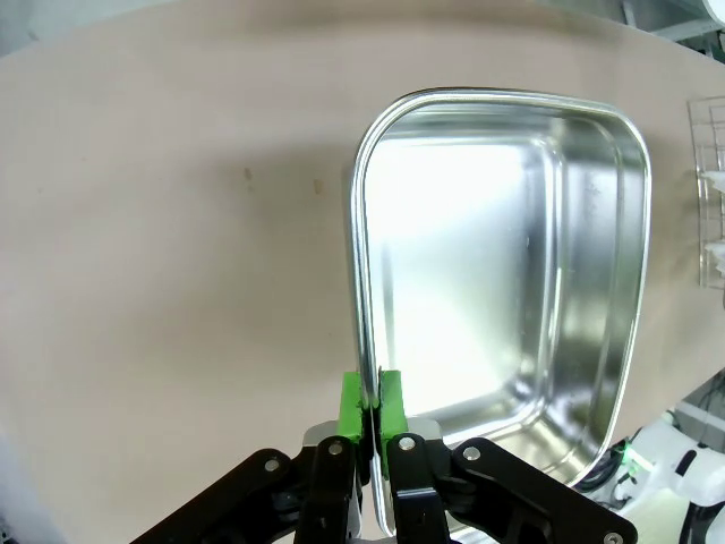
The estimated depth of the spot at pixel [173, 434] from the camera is 13.1 in.
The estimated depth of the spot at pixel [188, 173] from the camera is 12.0 in.
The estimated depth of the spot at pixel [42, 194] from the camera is 10.7 in.
